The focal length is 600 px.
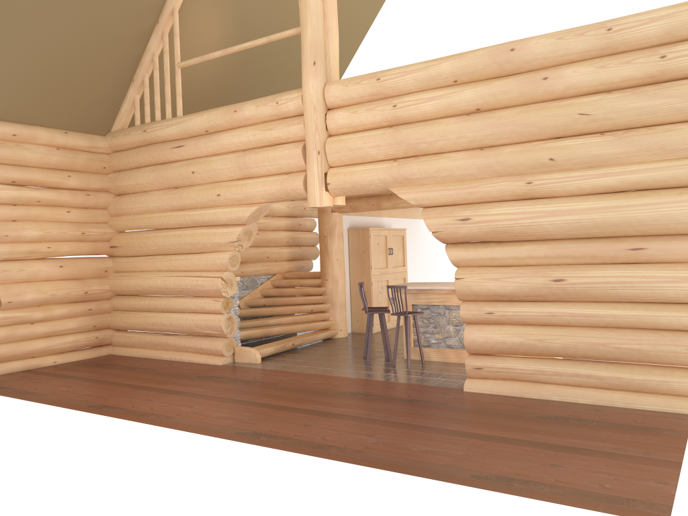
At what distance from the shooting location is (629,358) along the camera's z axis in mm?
6849

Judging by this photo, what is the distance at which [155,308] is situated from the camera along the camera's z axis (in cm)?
1132

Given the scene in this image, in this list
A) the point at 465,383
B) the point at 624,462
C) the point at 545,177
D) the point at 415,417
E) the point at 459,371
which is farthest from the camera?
the point at 459,371

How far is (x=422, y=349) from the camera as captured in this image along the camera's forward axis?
9771 mm

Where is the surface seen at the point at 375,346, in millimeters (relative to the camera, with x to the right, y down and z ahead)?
(629, 1741, 11738)

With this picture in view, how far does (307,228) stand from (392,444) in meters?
9.22

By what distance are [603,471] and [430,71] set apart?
5427mm

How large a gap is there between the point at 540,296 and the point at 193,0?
8.60 m

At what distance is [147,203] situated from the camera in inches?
446

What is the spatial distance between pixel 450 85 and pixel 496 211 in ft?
6.21

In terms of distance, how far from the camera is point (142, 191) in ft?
38.2

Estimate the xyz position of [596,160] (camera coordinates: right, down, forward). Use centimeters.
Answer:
(296, -114, 699)

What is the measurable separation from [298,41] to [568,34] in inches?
326

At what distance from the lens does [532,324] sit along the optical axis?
7.52 metres

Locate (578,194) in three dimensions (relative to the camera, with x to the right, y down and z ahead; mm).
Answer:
(2836, -767, 7196)

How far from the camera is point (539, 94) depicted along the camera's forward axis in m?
7.40

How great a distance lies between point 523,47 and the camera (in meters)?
7.40

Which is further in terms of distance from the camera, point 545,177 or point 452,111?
point 452,111

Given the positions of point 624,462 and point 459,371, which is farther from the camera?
point 459,371

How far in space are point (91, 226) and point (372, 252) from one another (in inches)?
233

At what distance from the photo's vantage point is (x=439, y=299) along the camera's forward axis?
9.92 m

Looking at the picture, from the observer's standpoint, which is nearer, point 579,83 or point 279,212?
point 579,83

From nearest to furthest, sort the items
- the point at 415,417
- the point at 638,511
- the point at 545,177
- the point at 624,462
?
the point at 638,511 < the point at 624,462 < the point at 415,417 < the point at 545,177
